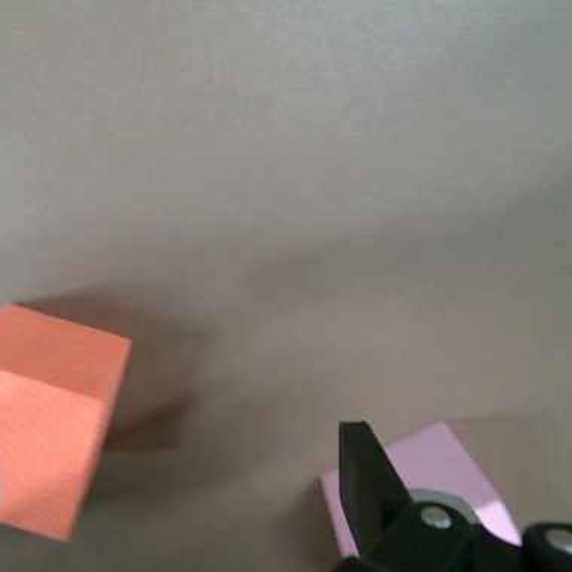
Aligning the TCP with the orange block at (35, 375) requires a shift to the left.
In the photo, the pink block at (431, 458) is found to the right of the gripper.
The orange block at (35, 375) sits 21.2 cm from the camera.
Measured in the wrist cam image, the pink block at (431, 458)'s vertical distance from the end effector's aim line is 5.3 cm down.
Moving straight along its axis, the tool tip reaches the level of the pink block at (431, 458) after 7.8 cm.
